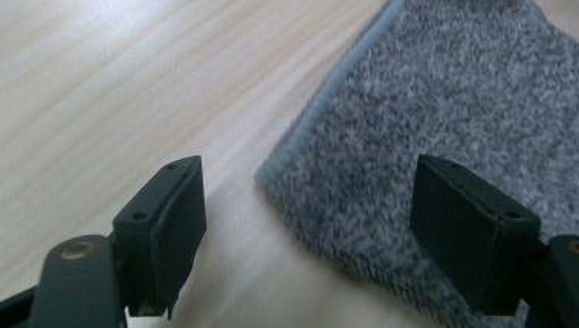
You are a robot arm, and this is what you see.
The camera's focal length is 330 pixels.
The camera sees the towel located at (448,118) at a depth of 121 millimeters.
The estimated depth of the spot at (420,75) from the camera is 130 millimeters.
The towel located at (448,118) and the spot at (284,240) sit about 73 millimeters from each other.
The straight-line distance between the spot at (420,75) and the spot at (135,96) is 113 millimeters.
